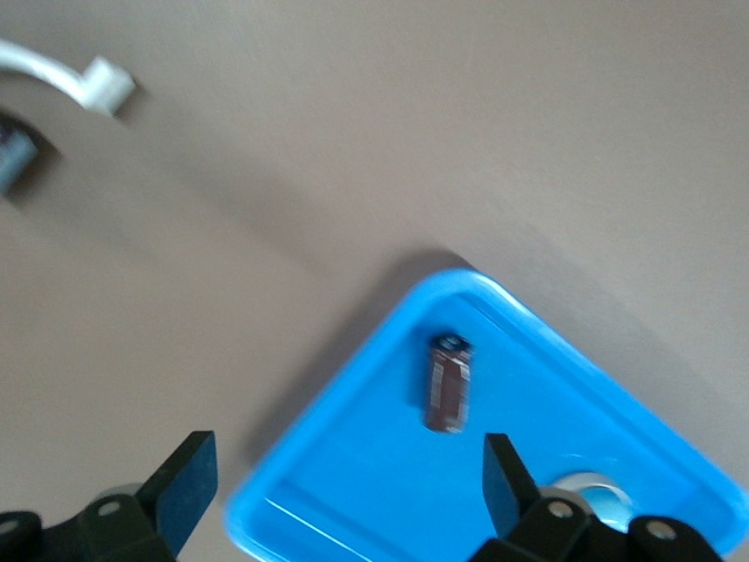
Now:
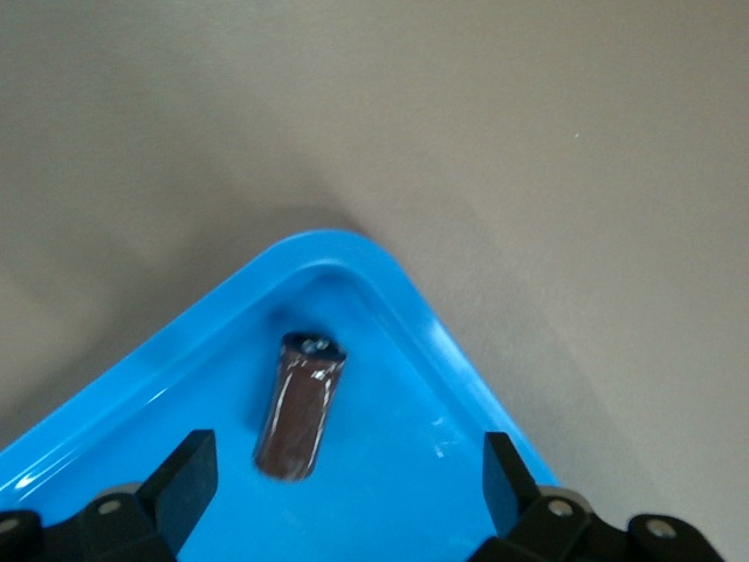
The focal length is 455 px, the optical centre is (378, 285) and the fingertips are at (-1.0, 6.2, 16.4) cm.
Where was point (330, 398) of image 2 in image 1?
[469, 374]
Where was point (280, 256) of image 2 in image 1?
[415, 294]
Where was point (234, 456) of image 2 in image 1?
[407, 421]
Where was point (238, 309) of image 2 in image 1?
[396, 333]
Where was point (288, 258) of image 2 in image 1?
[421, 294]
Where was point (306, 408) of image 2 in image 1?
[452, 383]
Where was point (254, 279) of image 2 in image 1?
[403, 312]
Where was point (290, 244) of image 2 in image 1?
[420, 285]
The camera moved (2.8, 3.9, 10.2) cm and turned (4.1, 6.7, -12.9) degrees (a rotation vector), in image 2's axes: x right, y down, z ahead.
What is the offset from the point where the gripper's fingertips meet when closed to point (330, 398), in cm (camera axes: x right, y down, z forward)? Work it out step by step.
Same point in image 1: (469, 374)
Lens distortion: small
Without the rotation = (469, 374) rotated by (-4.1, -6.7, 12.9) degrees = (390, 419)
Shift in x = 390 − 330 = 60 px
Pixels from centre = 390 − 378 = 12 px
Depth = (focal length × move right − pixels from centre × move ahead) ÷ shift = (455 × 2.8 − 12 × 10.2) ÷ 60 = (1274 − 122.4) ÷ 60 = 1151.6 ÷ 60 = 19.2 cm
Right of the camera = (x − centre x) × depth ÷ focal length = (330 − 378) × 19.2 ÷ 455 = -2.0 cm
Down from the camera = (y − centre y) × depth ÷ focal length = (398 − 285) × 19.2 ÷ 455 = 4.8 cm
Offset = (right, down, depth) − fingertips = (-2.0, 4.8, 19.2) − (-1.0, 6.2, 16.4) = (-1.0, -1.4, 2.8) cm
Is that point where the fingertips would close? no
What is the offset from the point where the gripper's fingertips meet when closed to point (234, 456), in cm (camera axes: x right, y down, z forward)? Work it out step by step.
Same point in image 1: (407, 421)
Lens distortion: small
Without the rotation = (407, 421) rotated by (-4.1, -6.7, 12.9) degrees = (318, 455)
Shift in x = 318 − 234 = 84 px
Pixels from centre = 318 − 378 = -60 px
Depth = (focal length × move right − pixels from centre × move ahead) ÷ shift = (455 × 2.8 − (-60) × 10.2) ÷ 84 = (1274 − (-612)) ÷ 84 = 1886 ÷ 84 = 22.5 cm
Right of the camera = (x − centre x) × depth ÷ focal length = (234 − 378) × 22.5 ÷ 455 = -7.1 cm
Down from the camera = (y − centre y) × depth ÷ focal length = (456 − 285) × 22.5 ÷ 455 = 8.5 cm
Offset = (right, down, depth) − fingertips = (-7.1, 8.5, 22.5) − (-1.0, 6.2, 16.4) = (-6.1, 2.3, 6.1) cm
Is that point where the fingertips would close? no
